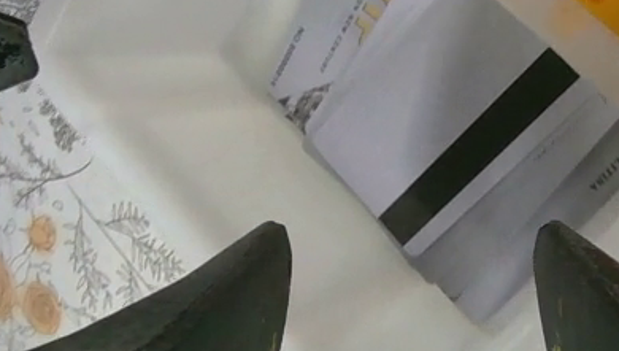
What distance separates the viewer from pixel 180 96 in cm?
23.9

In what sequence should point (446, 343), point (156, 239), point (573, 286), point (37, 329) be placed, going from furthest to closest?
point (37, 329), point (156, 239), point (446, 343), point (573, 286)

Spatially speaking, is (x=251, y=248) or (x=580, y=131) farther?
(x=580, y=131)

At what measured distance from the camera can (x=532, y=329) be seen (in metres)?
0.182

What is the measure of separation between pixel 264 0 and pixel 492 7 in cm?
9.5

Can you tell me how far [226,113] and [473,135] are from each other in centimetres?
8.9

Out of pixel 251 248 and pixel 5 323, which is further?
pixel 5 323

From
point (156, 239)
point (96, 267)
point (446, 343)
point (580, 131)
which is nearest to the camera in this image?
point (580, 131)

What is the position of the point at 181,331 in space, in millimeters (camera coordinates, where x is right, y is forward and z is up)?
(-16, 90, -19)

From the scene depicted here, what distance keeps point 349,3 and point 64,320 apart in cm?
22.2

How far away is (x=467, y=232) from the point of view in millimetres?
217

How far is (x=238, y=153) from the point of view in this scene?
23.4 cm

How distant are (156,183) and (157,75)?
0.167ft

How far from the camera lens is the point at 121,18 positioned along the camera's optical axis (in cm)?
22.4

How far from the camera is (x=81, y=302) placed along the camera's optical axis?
35.2 centimetres

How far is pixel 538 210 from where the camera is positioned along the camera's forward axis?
0.206 metres

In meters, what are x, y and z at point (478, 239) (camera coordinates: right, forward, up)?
(0.054, 0.216, -0.020)

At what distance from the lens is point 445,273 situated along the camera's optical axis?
0.737 feet

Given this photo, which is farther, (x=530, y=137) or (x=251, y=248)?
(x=530, y=137)

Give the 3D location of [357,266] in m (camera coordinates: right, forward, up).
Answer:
(0.016, 0.220, -0.029)

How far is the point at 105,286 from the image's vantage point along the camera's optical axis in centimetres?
34.1

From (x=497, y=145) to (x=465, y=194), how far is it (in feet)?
0.063

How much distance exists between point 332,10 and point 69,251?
7.38 inches
